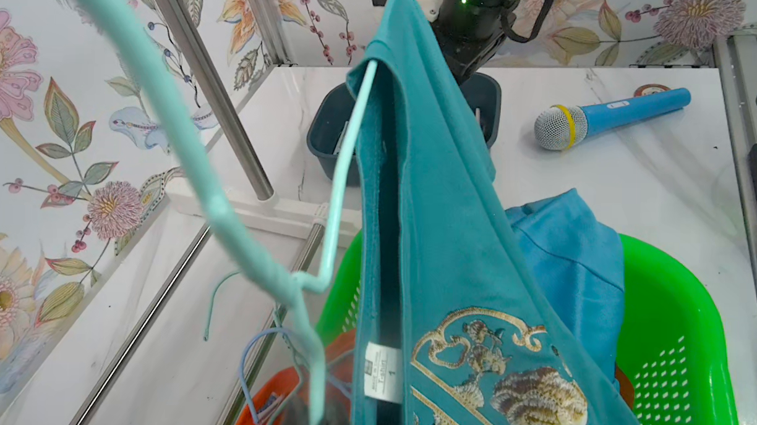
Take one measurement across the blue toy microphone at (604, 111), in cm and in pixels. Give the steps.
Actual size: about 15.7 cm
Edges: (534, 136), (661, 92)
Size in pixels = sqrt((661 - 534)^2 + (136 - 92)^2) = 134 px
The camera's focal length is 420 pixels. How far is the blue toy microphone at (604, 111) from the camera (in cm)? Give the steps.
Depth = focal length * actual size / size in pixels = 420 * 15.7 / 134 = 49.2 cm
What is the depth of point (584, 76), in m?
0.589
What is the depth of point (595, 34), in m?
0.635
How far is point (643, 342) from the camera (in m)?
0.314
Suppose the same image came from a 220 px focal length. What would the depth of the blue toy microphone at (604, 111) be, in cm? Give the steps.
Depth = focal length * actual size / size in pixels = 220 * 15.7 / 134 = 25.8 cm
